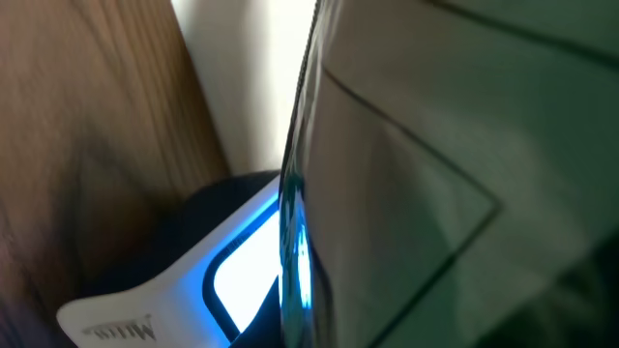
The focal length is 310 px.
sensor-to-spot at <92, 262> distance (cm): 15.6
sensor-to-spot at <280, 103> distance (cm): 23.1
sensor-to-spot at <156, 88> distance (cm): 20.6
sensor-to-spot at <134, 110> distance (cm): 18.9
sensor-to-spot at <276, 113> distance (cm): 23.4
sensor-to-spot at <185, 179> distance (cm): 21.9
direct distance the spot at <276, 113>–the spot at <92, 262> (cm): 14.6
